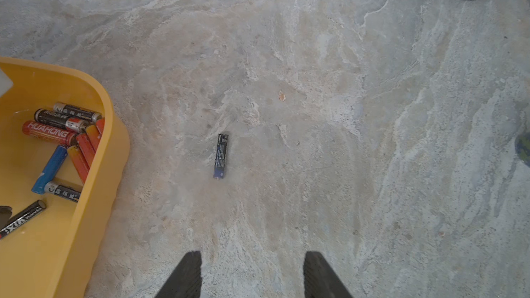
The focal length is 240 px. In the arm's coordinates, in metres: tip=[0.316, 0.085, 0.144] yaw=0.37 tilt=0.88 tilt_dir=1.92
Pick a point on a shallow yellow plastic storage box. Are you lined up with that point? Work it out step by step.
Shallow yellow plastic storage box: pixel (17, 282)
Spot straight below the gripper: (248, 247)
Offset right in the picture ≈ -0.196 m
Offset up in the picture ≈ -0.027 m
Picture right, in the arm's axes = (cos(yaw), sin(yaw)) = (cos(0.37), sin(0.37)) = (0.932, 0.362)
Picture up, in the arm's axes = (-sin(yaw), cos(yaw)) = (-0.362, 0.932)
Move = offset right * picture right + offset up * picture up = -0.196 * (0.932, 0.362) + (-0.027) * (-0.362, 0.932) = (-0.173, -0.096) m
New position = tip + move = (0.316, 0.085) + (-0.173, -0.096) = (0.143, -0.011) m
Distance to move = sqrt((-0.173)^2 + (-0.096)^2) = 0.198 m
Lined up (within 0.02 m)? 0.198 >= 0.02, so no
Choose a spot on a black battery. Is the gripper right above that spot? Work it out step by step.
Black battery: pixel (220, 155)
Spot straight below the gripper: (248, 247)
Offset right in the picture ≈ -0.030 m
Offset up in the picture ≈ 0.078 m
Picture right, in the arm's axes = (cos(yaw), sin(yaw)) = (cos(0.37), sin(0.37)) = (0.932, 0.362)
Picture up, in the arm's axes = (-sin(yaw), cos(yaw)) = (-0.362, 0.932)
Move = offset right * picture right + offset up * picture up = -0.030 * (0.932, 0.362) + 0.078 * (-0.362, 0.932) = (-0.056, 0.062) m
New position = tip + move = (0.316, 0.085) + (-0.056, 0.062) = (0.260, 0.147) m
Distance to move = sqrt((-0.056)^2 + 0.062^2) = 0.084 m
Lined up (within 0.02 m)? 0.084 >= 0.02, so no
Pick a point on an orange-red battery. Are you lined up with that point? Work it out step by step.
Orange-red battery: pixel (76, 156)
Spot straight below the gripper: (248, 247)
Offset right in the picture ≈ -0.168 m
Offset up in the picture ≈ 0.073 m
Picture right, in the arm's axes = (cos(yaw), sin(yaw)) = (cos(0.37), sin(0.37)) = (0.932, 0.362)
Picture up, in the arm's axes = (-sin(yaw), cos(yaw)) = (-0.362, 0.932)
Move = offset right * picture right + offset up * picture up = -0.168 * (0.932, 0.362) + 0.073 * (-0.362, 0.932) = (-0.183, 0.007) m
New position = tip + move = (0.316, 0.085) + (-0.183, 0.007) = (0.133, 0.092) m
Distance to move = sqrt((-0.183)^2 + 0.007^2) = 0.183 m
Lined up (within 0.02 m)? 0.183 >= 0.02, so no
